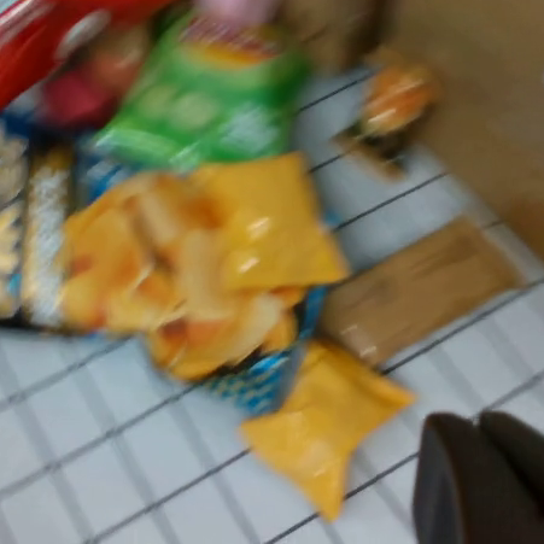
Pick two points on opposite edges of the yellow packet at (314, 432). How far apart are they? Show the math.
Actual size ≈ 8.0 cm
Endpoints: (286, 475), (360, 363)
Size in the image = √((360 − 286)² + (475 − 363)²) = 134 px
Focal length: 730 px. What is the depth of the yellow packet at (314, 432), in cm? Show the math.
Distance from the camera = focal length × actual size ÷ size in the image = 730 × 8.0 ÷ 134 = 43.6 cm
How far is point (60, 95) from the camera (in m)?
0.49
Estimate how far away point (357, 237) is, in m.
0.49
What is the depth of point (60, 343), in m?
0.46
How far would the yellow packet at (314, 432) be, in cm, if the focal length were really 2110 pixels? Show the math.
Distance from the camera = focal length × actual size ÷ size in the image = 2110 × 8.0 ÷ 134 = 126.0 cm
